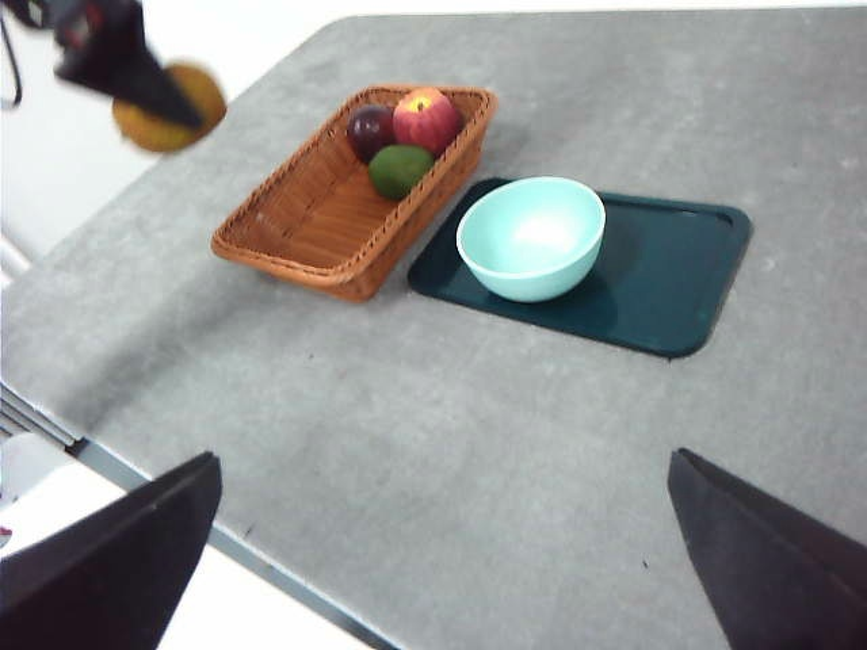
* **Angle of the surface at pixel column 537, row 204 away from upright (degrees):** 28
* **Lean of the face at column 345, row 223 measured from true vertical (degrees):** 89
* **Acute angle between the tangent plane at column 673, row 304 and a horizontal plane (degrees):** 2
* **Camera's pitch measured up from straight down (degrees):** 44
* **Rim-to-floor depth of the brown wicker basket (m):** 0.06
